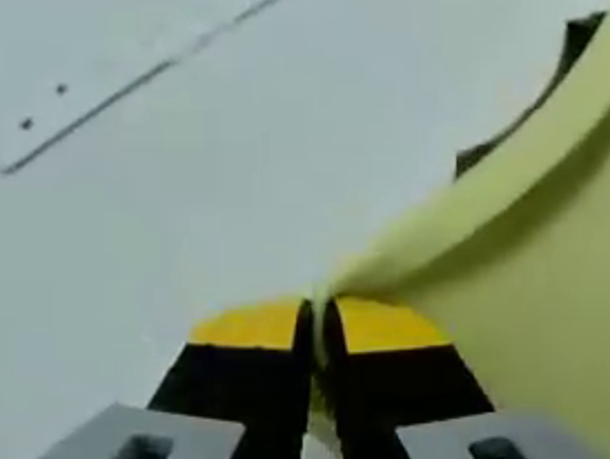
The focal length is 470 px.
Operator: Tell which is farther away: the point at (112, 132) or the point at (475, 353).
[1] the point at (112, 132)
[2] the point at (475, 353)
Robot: 1
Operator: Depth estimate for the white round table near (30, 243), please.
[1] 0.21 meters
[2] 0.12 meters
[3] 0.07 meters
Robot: 1
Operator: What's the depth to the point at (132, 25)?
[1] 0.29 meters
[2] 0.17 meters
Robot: 1
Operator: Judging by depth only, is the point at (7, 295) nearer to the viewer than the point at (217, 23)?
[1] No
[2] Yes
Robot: 2
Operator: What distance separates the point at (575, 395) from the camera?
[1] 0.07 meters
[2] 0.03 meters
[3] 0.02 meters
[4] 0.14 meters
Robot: 4
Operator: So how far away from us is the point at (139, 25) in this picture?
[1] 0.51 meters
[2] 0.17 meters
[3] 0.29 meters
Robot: 3
